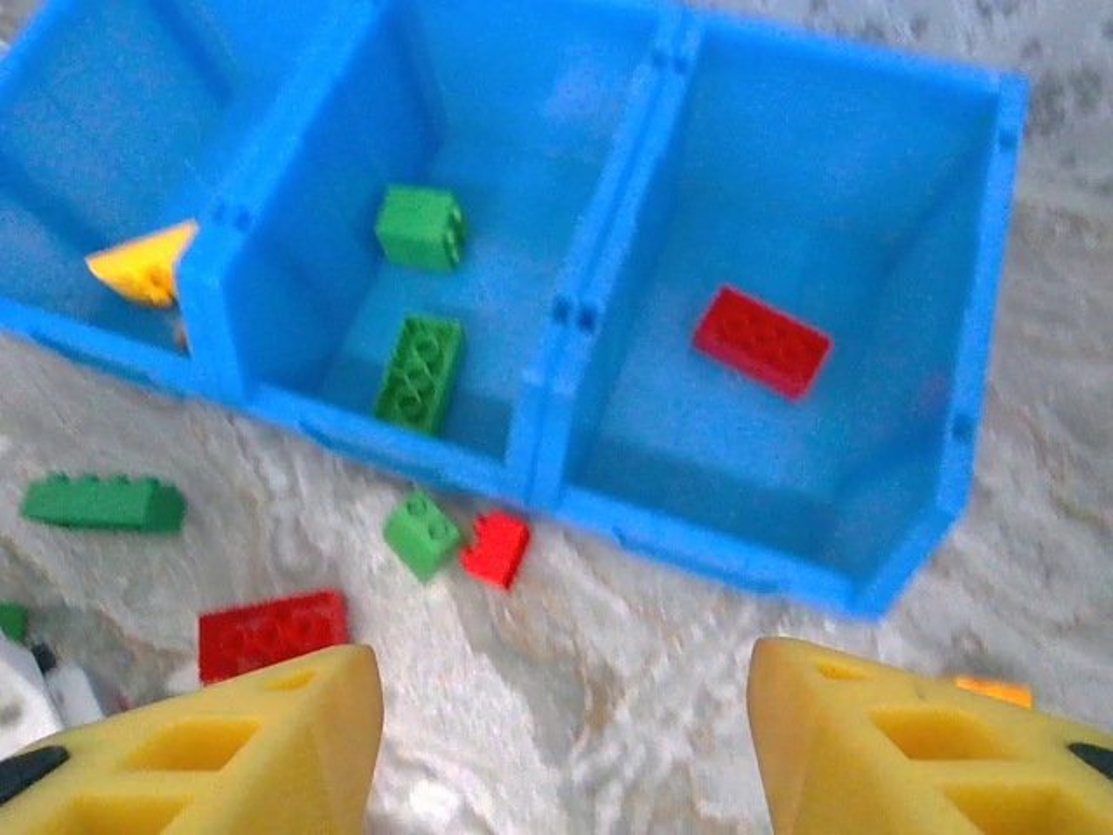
Look at the red lego at pixel (762, 343): is the green lego at pixel (419, 227) to its left or its right in the photo? Answer in JSON.
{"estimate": "left"}
Hey, can you tell me if the red lego at pixel (762, 343) is wider than 2 cm? Answer in JSON.
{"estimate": true}
in this photo, which way does the red lego at pixel (762, 343) have to slide to end up at the small green brick at pixel (419, 531): right or left? Answer in JSON.
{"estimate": "left"}
